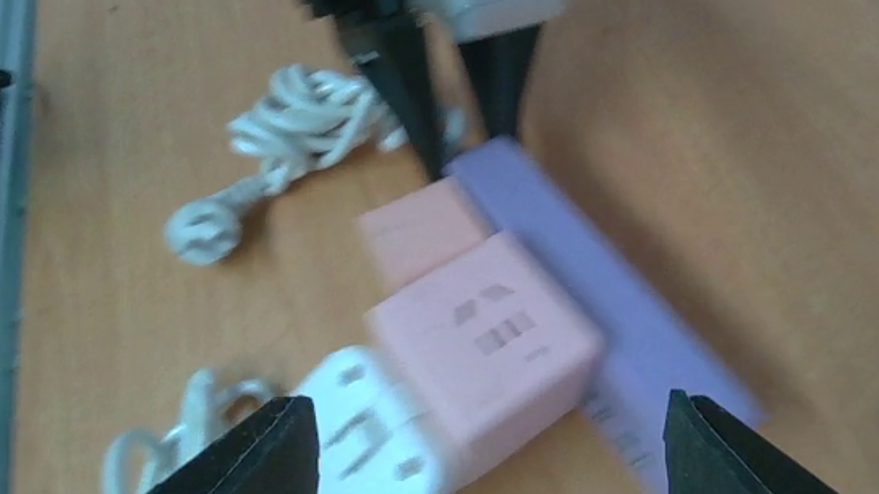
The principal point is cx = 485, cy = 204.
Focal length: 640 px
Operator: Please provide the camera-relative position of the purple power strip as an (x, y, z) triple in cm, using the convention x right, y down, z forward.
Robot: (5.8, 5.3, 21.7)
